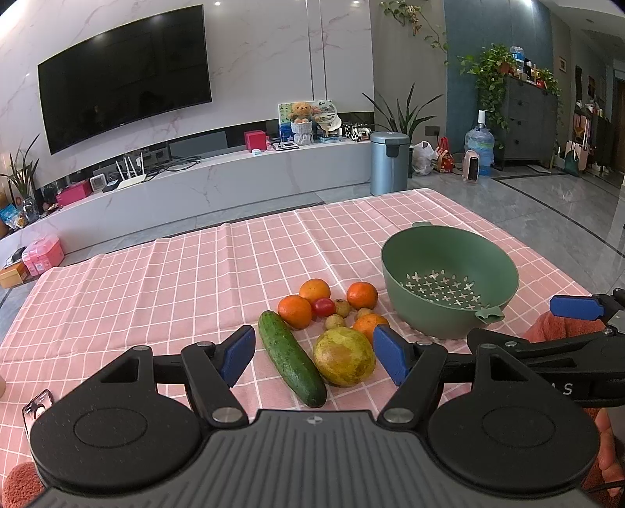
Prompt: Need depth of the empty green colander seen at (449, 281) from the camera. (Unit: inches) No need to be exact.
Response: It's about 17 inches away.

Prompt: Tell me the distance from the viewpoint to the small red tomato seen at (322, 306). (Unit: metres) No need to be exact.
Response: 0.37 metres or so.

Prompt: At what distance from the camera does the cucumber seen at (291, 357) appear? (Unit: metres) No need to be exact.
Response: The camera is 0.30 metres from the cucumber seen at (291, 357).

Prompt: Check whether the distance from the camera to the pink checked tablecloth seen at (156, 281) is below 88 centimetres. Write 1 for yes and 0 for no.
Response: 1

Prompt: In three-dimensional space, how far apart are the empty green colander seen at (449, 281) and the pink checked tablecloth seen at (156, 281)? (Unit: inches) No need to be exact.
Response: About 21 inches apart.

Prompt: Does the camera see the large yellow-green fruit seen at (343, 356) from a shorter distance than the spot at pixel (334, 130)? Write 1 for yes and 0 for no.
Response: 1

